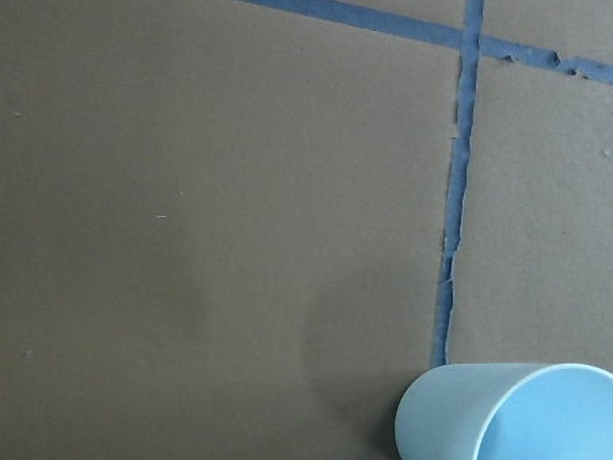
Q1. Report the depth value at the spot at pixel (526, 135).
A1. about 31.6 centimetres

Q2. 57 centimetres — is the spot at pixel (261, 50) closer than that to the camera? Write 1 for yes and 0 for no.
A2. 1

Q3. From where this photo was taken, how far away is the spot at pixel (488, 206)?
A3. about 30.8 centimetres

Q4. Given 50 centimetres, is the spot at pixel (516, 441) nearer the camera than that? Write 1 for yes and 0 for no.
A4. 1

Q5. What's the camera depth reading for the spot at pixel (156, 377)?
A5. about 26.0 centimetres

